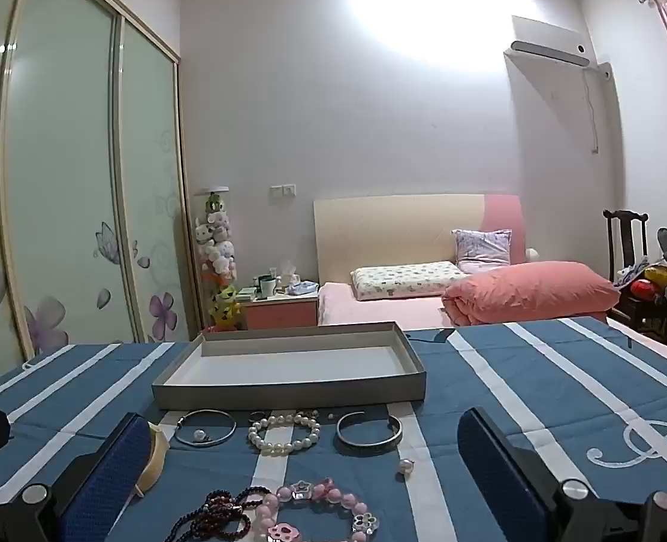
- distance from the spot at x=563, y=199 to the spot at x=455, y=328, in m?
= 2.505
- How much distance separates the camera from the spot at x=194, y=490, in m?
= 0.254
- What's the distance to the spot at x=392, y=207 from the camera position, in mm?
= 2399
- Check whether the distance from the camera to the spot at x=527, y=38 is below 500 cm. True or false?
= True.
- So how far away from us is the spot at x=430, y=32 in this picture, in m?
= 2.279
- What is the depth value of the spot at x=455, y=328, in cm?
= 63.2
